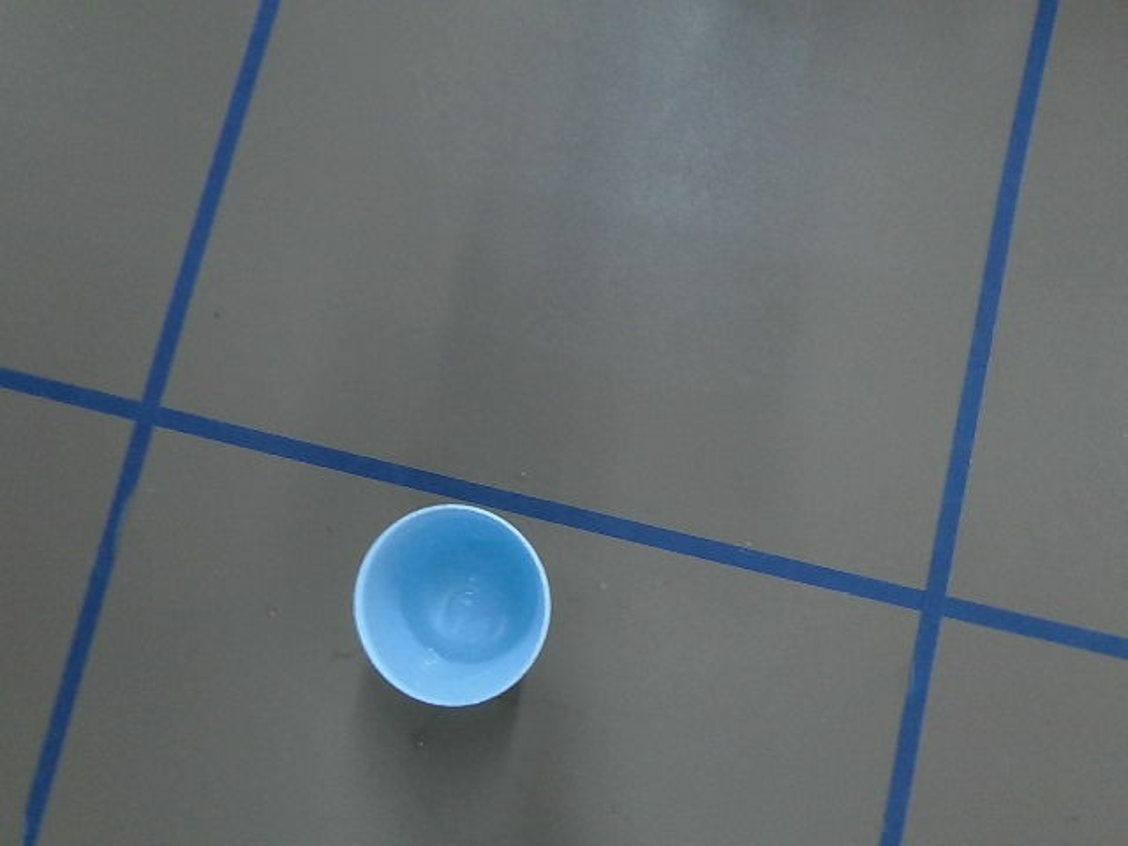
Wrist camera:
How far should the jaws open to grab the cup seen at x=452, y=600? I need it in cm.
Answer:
8.6
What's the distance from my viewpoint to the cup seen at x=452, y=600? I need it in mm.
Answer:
388
